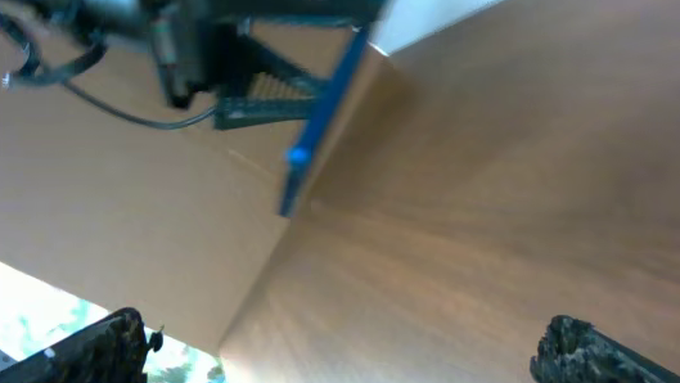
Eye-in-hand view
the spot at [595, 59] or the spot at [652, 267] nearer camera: the spot at [652, 267]
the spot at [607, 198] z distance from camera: 0.33 m
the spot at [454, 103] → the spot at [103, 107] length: 0.67 m
